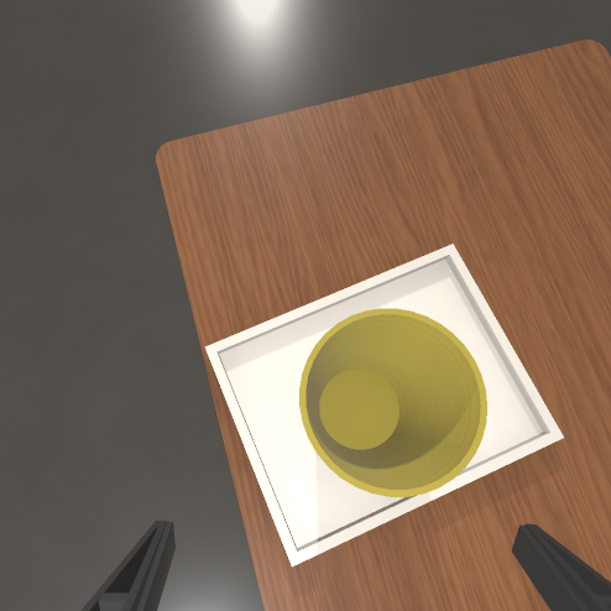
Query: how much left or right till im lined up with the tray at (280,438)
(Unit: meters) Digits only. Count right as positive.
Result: -0.019
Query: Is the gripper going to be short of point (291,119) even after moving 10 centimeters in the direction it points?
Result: yes
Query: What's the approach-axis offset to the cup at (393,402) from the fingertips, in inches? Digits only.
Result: 5.8
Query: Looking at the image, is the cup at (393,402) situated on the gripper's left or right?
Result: right
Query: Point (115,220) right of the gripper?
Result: no
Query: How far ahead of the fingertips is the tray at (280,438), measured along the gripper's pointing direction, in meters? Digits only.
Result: 0.140
